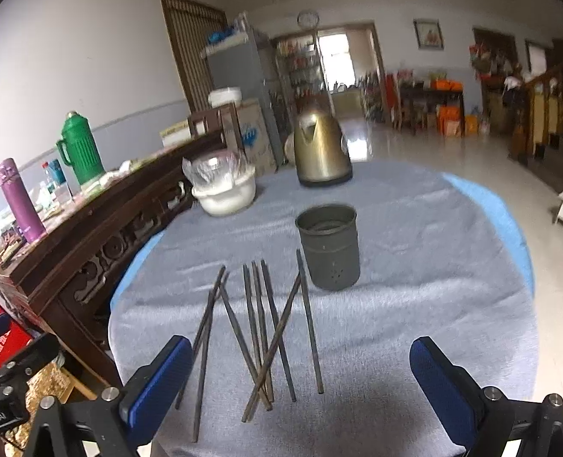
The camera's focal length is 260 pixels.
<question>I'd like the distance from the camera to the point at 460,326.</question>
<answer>About 25.1 cm.</answer>
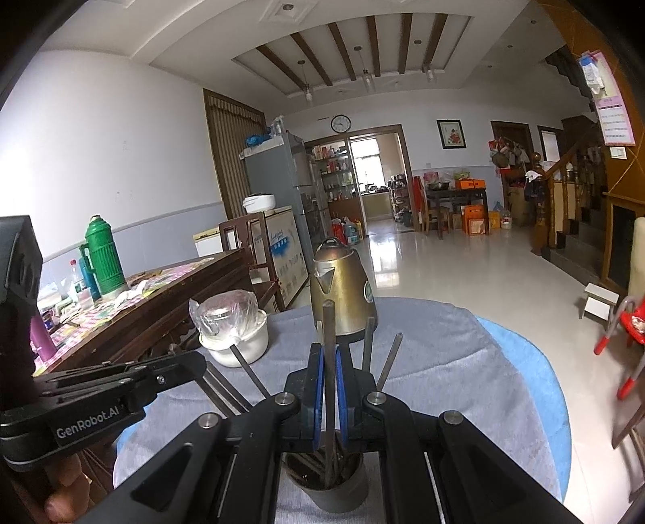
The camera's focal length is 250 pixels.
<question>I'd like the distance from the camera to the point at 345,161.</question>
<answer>About 419.4 cm.</answer>
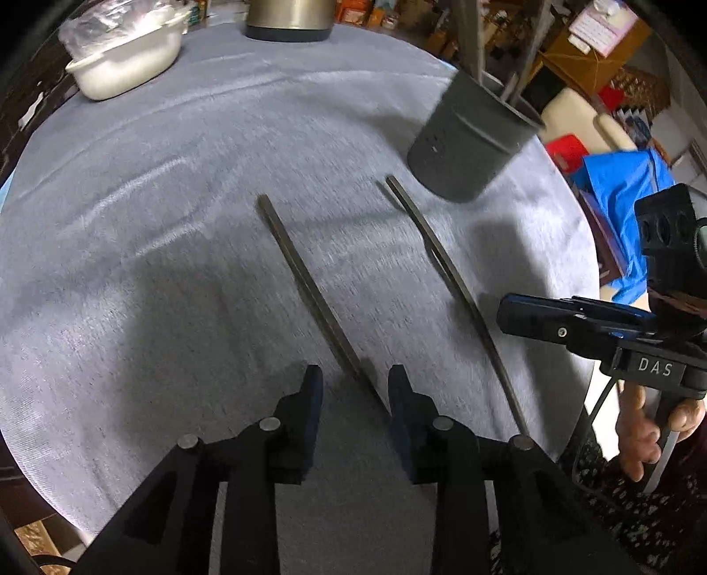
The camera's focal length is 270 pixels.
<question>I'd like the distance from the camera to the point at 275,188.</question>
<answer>About 16.6 cm.</answer>
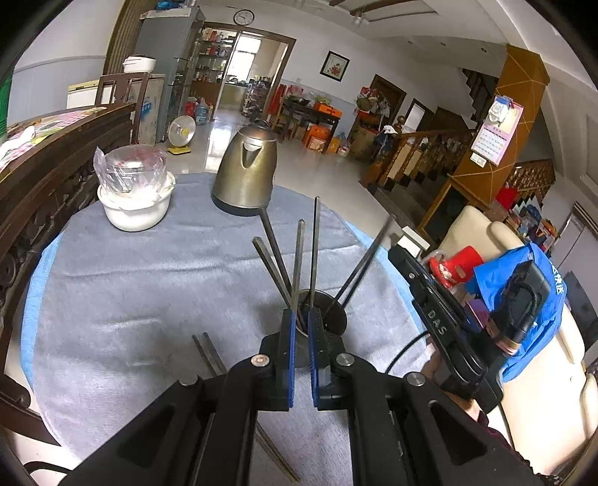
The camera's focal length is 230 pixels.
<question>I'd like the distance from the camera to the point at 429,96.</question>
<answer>About 380.1 cm.</answer>
